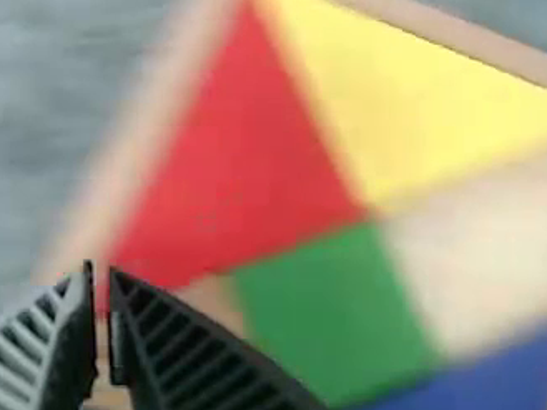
<question>Say the depth of the spot at (502, 77).</question>
<answer>18.7 cm.</answer>
<question>please estimate depth for the spot at (388, 297)</question>
<answer>16.5 cm.</answer>
<question>For this image, determine the depth of the spot at (343, 178).</question>
<answer>17.3 cm.</answer>
<question>What is the depth value of the spot at (446, 161)?</question>
<answer>17.8 cm.</answer>
